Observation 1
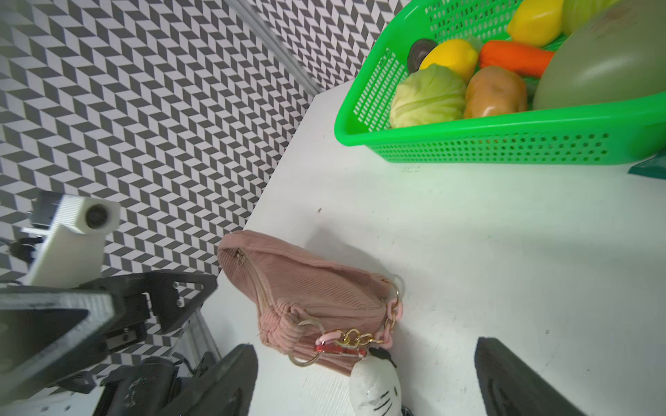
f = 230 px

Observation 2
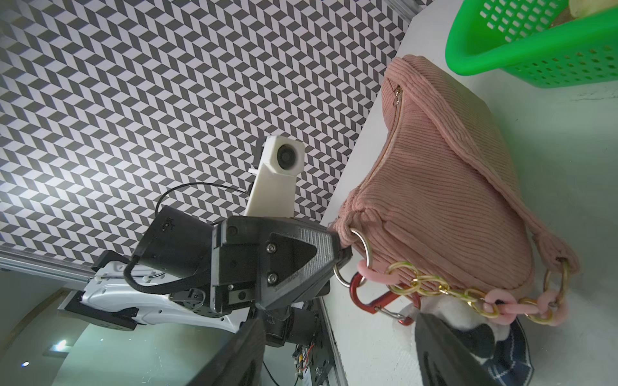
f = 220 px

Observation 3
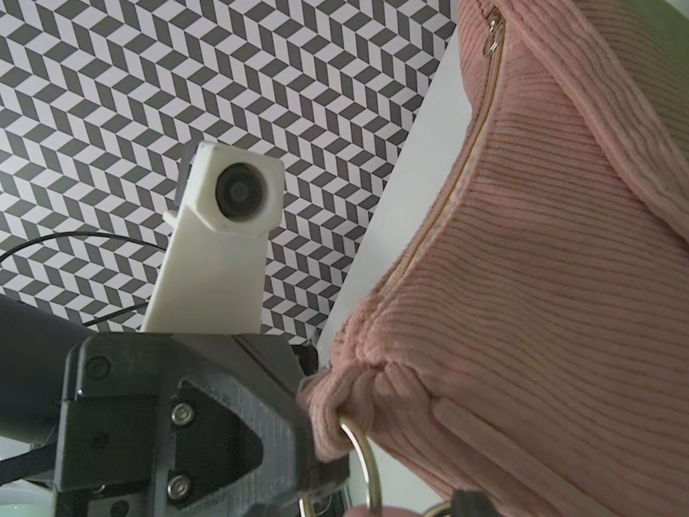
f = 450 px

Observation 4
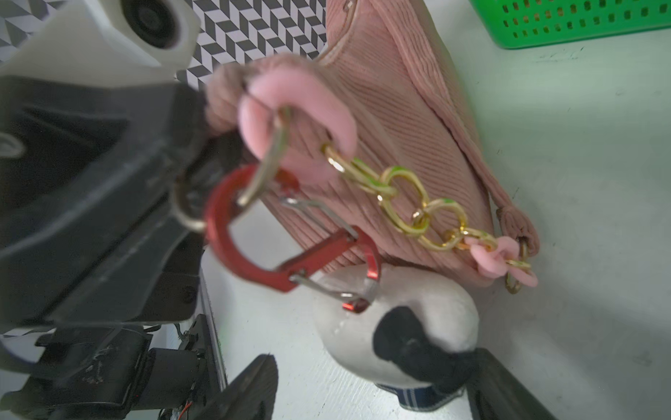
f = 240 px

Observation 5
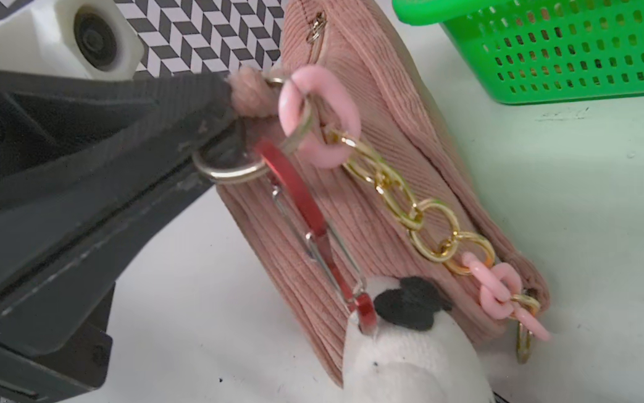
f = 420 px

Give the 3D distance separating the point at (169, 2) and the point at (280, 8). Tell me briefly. Looks like 19.2 cm.
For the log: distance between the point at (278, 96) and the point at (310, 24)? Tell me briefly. Looks like 14.2 cm.
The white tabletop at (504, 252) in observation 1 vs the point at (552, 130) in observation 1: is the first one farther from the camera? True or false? true
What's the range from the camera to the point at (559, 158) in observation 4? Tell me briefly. Its depth is about 14.9 cm.
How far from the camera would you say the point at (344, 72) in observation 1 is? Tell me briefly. Around 67.6 cm.
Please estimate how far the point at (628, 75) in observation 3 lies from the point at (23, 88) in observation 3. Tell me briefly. Estimated: 61.5 cm.
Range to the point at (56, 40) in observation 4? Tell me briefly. Roughly 9.4 cm from the viewpoint.
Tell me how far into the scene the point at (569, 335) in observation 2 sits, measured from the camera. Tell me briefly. 14.5 cm from the camera.
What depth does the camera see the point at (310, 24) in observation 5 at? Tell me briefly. 24.1 cm or so.
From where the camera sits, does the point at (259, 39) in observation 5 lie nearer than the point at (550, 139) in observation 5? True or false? false
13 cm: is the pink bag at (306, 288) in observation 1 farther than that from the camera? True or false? true
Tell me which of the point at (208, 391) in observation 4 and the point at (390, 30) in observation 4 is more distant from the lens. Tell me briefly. The point at (208, 391) in observation 4 is further.
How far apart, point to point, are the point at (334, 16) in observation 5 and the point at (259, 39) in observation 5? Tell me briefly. It comes to 52.3 cm.
